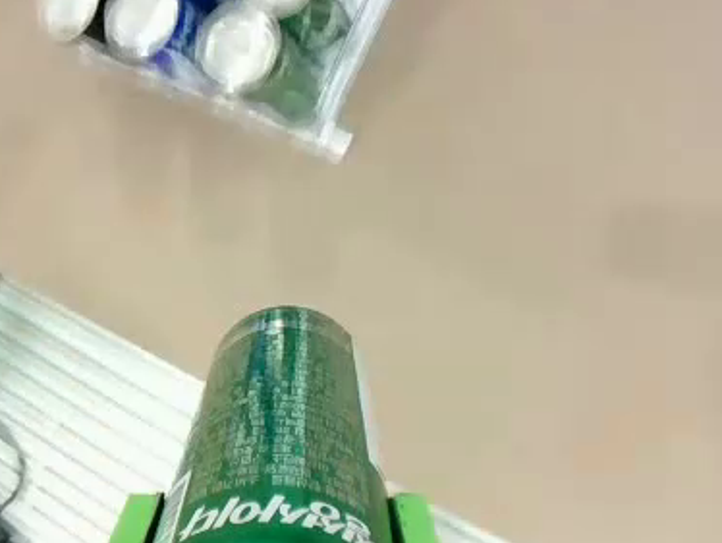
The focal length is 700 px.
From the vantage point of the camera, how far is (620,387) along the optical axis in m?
0.496

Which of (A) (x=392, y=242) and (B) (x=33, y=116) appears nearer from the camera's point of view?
(A) (x=392, y=242)

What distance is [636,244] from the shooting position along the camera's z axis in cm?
49.5

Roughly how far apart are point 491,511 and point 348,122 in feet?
1.046

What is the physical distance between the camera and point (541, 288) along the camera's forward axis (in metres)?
0.507

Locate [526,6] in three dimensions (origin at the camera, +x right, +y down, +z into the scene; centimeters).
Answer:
(13.2, -20.6, 50.8)

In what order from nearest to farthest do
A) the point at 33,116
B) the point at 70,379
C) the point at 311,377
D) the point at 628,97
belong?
the point at 311,377, the point at 628,97, the point at 33,116, the point at 70,379

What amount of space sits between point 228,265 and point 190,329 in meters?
0.062

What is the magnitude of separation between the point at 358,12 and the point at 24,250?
36.1 cm

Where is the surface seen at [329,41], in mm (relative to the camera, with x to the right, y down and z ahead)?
(-19, -163, 476)

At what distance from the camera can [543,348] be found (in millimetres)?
506

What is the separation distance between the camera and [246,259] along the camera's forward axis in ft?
1.790

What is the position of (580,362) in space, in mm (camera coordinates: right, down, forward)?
(165, 65, 501)

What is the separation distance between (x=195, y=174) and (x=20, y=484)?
46.7cm

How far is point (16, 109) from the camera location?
1.921 ft

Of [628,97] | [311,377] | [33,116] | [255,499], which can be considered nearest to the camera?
[255,499]

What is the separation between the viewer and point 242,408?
0.146 m

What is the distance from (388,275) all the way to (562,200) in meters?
0.143

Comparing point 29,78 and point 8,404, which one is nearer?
point 29,78

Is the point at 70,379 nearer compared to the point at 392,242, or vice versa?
the point at 392,242

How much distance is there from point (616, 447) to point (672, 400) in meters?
0.056

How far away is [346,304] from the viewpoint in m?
0.532

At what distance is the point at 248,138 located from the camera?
1.790ft
